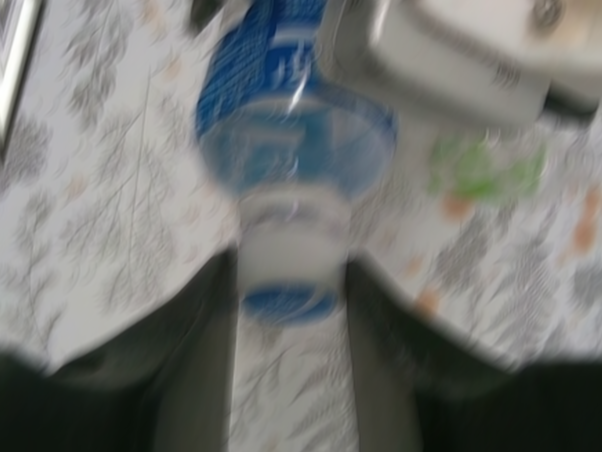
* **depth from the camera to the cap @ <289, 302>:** 145 millimeters.
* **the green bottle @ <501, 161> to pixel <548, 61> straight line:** 269 millimeters.
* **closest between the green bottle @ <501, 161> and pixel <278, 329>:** The green bottle @ <501, 161>.
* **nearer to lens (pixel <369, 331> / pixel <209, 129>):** Pixel <369, 331>.
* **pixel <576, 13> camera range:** 93 millimeters.
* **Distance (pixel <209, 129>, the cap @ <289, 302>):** 60 millimeters.
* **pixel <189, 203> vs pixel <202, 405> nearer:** Pixel <202, 405>.
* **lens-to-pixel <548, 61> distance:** 92 millimeters.
